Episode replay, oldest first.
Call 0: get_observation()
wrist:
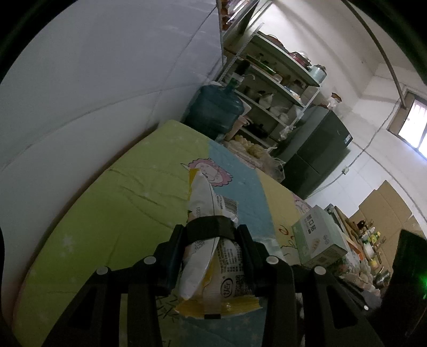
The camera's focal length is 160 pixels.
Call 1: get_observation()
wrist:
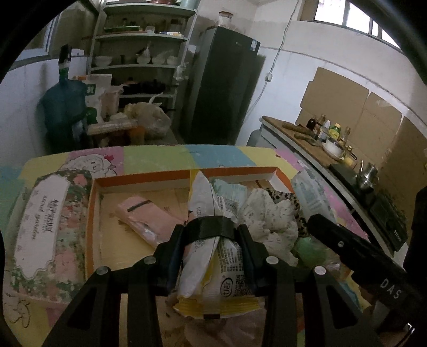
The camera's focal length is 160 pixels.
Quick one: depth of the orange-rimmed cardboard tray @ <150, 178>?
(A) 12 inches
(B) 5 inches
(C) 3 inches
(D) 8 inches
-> (D)
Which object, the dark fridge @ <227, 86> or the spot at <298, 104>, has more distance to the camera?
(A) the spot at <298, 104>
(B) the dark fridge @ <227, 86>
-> (B)
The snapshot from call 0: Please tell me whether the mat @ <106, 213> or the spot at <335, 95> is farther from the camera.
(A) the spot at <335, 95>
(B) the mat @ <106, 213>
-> (A)
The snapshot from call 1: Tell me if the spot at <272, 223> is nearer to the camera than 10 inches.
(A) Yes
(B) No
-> (A)
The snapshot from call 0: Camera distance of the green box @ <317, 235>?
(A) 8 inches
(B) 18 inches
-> (A)
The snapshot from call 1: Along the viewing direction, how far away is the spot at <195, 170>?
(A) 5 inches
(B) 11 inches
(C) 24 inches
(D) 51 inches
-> (A)
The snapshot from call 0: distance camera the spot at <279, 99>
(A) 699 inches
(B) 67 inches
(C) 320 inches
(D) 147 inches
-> (B)
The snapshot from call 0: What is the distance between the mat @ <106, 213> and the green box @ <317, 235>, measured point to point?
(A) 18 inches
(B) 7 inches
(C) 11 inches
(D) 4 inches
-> (C)
